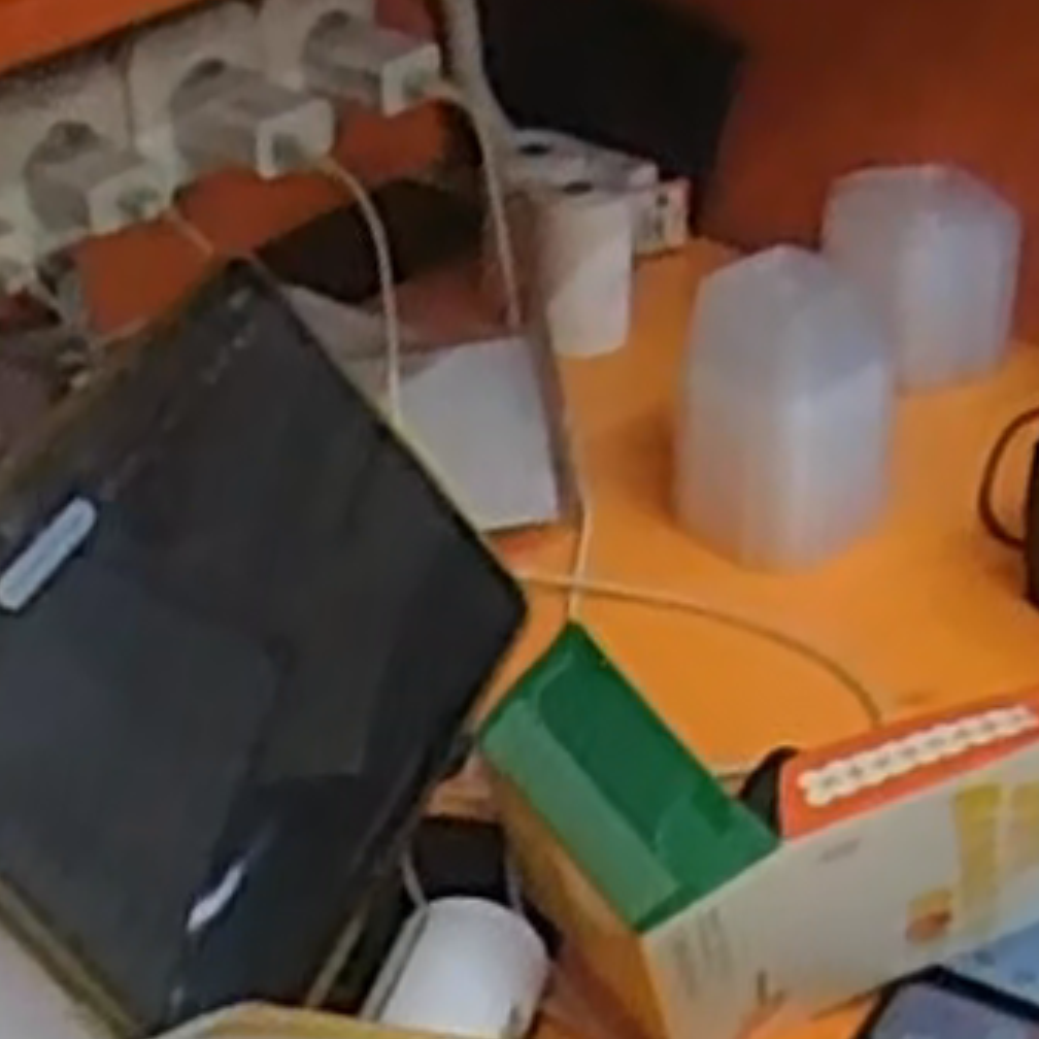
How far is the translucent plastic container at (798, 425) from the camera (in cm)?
93.2
